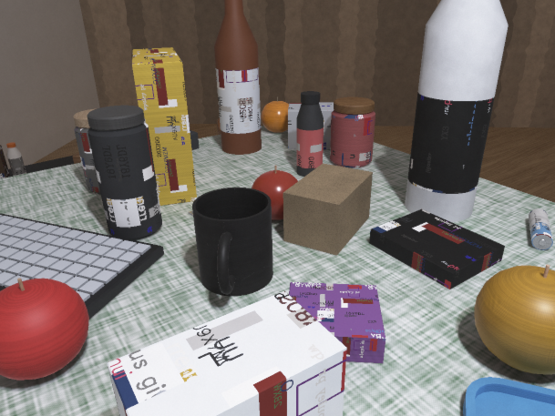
Please report the distance between the lens and the jar located at <352, 132>. (Unit: mm)
=> 720 millimeters.
From the camera, how far is the spot at pixel <429, 198> in mm?
=> 568 millimeters.
If you measured straight from the bottle located at <309, 134> to the jar located at <352, 132> with a ruler, what would you get in mm?
=> 78 millimeters.
Which sits further from the lens, the mug located at <240, 237> or the bottle located at <309, 134>?
=> The bottle.
Where along the depth axis is the spot at pixel <230, 0>, counting from the camera in mm?
=> 733 millimeters.
the spot at pixel <369, 299> further from lens than the spot at pixel <147, 258>
Return a boolean.
=> False
How far from the camera would you say the spot at pixel <456, 150> is in mm?
=> 532 millimeters.
